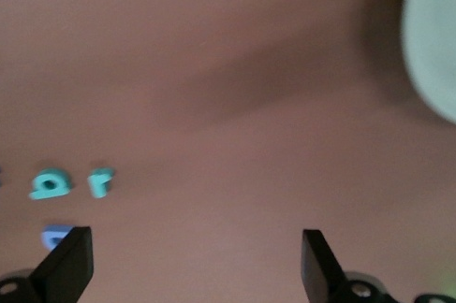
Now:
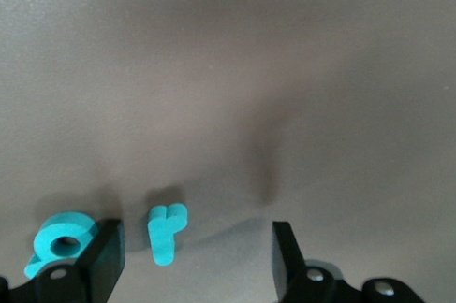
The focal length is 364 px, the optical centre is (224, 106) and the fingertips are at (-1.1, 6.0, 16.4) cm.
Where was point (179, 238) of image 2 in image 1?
[108, 184]
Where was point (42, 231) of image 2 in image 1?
[39, 176]
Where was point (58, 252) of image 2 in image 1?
[46, 187]
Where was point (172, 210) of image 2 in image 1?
[102, 171]
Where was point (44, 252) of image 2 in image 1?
[38, 186]
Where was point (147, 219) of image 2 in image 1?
[87, 175]
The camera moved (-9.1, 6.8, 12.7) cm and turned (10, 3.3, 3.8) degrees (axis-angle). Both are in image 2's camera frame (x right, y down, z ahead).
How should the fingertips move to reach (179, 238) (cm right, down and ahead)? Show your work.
Match in image 1: (108, 184)
Lens distortion: small
Corrected for the turn = (108, 184) rotated by (-10, -3.3, -3.8) degrees = (85, 265)
Shift in x = 85 - 179 = -94 px
Pixels from centre = 85 - 224 = -139 px
Depth = (focal length · move right - pixels from centre · move ahead) / shift = (364 · (-9.1) - (-139) · 12.7) / (-94) = (-3312.4 - (-1765.3)) / (-94) = -1547.1 / (-94) = 16.5 cm
Right of the camera = (x - centre x) · depth / focal length = (179 - 224) · 16.5 / 364 = -2.0 cm
Down from the camera = (y - centre y) · depth / focal length = (238 - 106) · 16.5 / 364 = 6.0 cm
Offset = (right, down, depth) - fingertips = (-2.0, 6.0, 16.5) - (-1.1, 6.0, 16.4) = (-0.9, 0.0, 0.1) cm
Would the fingertips close on that exact spot? yes
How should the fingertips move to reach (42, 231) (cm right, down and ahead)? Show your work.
Match in image 1: (39, 176)
Lens distortion: small, but there's too little parallax to triangulate reliably
Depth ≈ 14.4 cm
Right of the camera = (x - centre x) · depth / focal length = (42 - 224) · 14.4 / 364 = -7.2 cm
Down from the camera = (y - centre y) · depth / focal length = (231 - 106) · 14.4 / 364 = 4.9 cm
Offset = (right, down, depth) - fingertips = (-7.2, 4.9, 14.4) - (-1.1, 6.0, 16.4) = (-6.1, -1.1, -2.0) cm
Would the fingertips close on that exact spot? no
